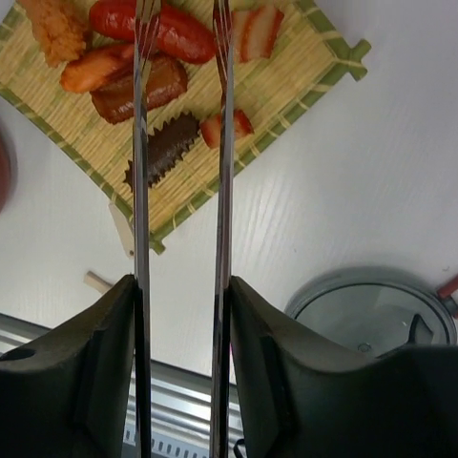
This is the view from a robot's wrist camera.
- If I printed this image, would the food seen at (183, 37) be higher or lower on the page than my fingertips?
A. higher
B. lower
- A.
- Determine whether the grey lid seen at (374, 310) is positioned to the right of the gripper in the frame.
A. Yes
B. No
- A.
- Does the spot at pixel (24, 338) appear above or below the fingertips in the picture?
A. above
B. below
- B.
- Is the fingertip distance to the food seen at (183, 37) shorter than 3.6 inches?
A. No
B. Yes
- A.
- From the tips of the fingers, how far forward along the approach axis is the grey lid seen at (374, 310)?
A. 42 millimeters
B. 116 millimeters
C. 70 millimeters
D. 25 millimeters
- C.
